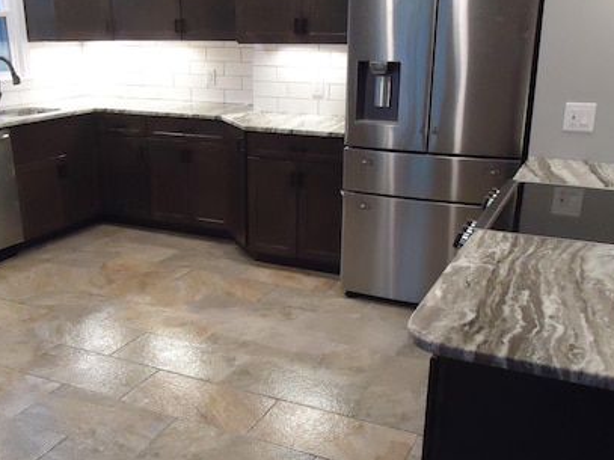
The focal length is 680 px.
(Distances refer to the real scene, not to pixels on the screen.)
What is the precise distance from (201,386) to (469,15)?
2072 mm

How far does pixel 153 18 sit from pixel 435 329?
4.10 meters

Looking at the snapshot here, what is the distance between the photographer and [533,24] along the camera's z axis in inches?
125

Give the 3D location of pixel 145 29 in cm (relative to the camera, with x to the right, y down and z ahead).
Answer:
(-116, -143, 493)

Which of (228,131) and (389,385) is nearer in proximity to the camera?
(389,385)

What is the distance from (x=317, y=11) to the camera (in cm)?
412

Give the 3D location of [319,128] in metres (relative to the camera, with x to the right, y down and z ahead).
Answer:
(0.07, -0.59, 4.04)

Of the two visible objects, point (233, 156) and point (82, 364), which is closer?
point (82, 364)

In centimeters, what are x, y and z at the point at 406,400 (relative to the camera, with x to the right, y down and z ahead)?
(41, 70, 279)

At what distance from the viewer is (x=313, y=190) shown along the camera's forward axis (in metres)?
4.08

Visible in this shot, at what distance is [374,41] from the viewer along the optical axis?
344cm

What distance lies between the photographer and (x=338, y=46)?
4487 millimetres

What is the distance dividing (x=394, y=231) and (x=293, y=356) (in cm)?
93

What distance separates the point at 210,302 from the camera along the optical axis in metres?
3.78

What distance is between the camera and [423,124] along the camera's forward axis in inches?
137

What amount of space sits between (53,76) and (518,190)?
4.05 metres

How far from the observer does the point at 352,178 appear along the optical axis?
146 inches

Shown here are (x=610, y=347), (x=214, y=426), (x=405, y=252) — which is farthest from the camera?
(x=405, y=252)

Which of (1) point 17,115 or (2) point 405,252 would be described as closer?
(2) point 405,252

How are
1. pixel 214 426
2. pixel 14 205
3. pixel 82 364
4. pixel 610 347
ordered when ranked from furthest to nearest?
pixel 14 205, pixel 82 364, pixel 214 426, pixel 610 347

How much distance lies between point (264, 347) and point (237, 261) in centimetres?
127

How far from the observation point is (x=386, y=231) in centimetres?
369

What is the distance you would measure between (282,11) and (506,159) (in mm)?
1697
